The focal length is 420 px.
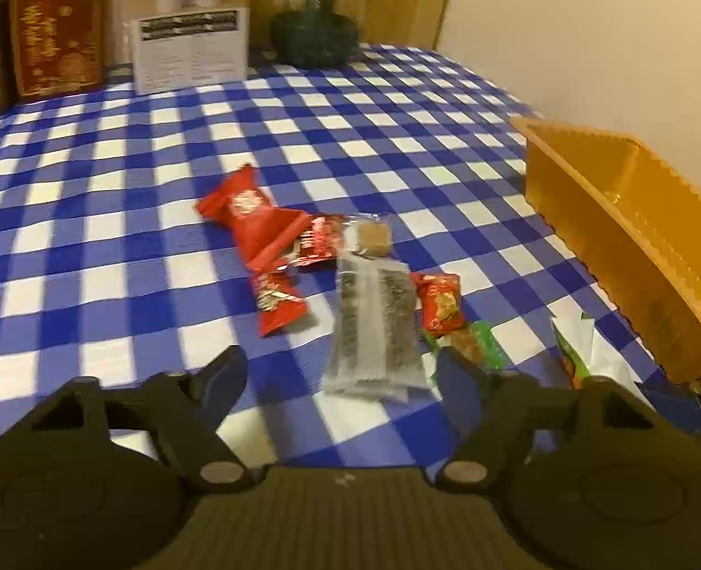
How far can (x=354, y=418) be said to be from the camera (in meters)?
0.19

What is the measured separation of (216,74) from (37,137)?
0.704 feet

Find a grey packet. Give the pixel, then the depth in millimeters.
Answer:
[374, 324], 196 millimeters

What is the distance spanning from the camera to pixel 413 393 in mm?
198

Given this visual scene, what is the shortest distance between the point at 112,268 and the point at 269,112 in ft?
0.79

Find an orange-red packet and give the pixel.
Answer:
(442, 298)

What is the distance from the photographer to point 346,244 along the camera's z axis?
25.9cm

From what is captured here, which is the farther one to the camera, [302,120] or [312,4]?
[312,4]

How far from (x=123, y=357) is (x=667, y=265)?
308mm

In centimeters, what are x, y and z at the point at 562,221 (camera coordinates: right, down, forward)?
(17.0, -4.8, 29.9)

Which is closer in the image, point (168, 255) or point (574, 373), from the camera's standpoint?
point (574, 373)

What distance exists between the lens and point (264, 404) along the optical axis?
0.18 m

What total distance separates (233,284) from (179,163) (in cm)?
14.1

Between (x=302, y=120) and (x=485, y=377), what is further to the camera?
(x=302, y=120)

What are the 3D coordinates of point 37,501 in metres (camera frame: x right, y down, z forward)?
(-0.048, 0.035, 0.044)

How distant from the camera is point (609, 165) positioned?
369mm

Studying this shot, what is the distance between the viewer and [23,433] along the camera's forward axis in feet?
0.19

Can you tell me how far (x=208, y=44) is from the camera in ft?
1.26

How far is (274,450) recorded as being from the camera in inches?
6.66
